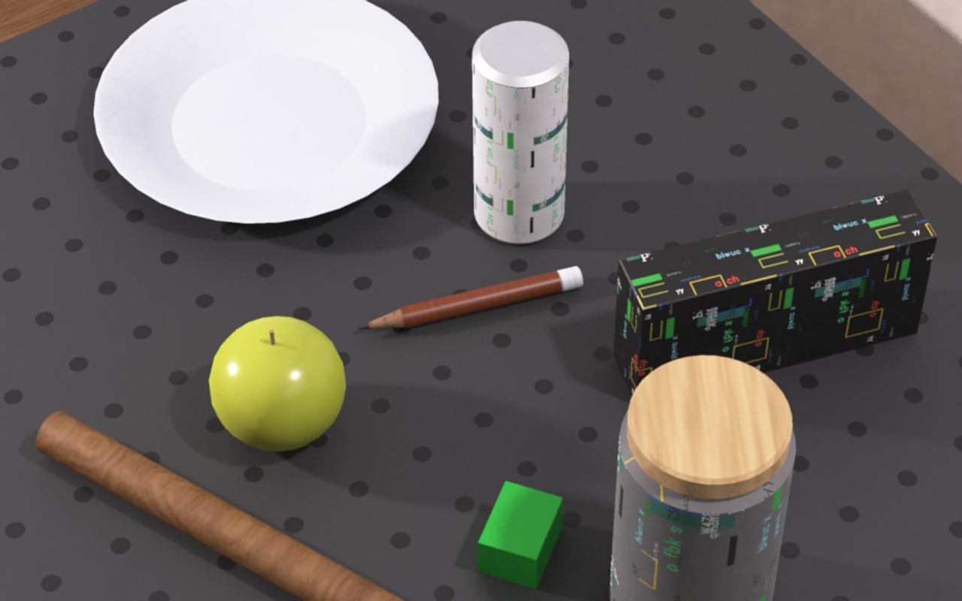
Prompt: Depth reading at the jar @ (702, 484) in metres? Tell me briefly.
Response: Along the camera's viewing axis, the jar @ (702, 484) is 1.05 m out.

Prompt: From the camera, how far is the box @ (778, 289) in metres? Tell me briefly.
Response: The z-distance from the camera to the box @ (778, 289) is 1.23 m.

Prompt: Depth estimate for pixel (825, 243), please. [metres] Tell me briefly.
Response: In this image, the depth of pixel (825, 243) is roughly 1.24 m.

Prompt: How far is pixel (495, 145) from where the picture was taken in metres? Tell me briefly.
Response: The range from the camera to pixel (495, 145) is 1.29 m.

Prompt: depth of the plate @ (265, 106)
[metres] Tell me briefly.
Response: Seen from the camera, the plate @ (265, 106) lies at a depth of 1.42 m.

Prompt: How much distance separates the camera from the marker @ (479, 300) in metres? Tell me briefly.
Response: Looking through the camera, the marker @ (479, 300) is about 1.31 m away.

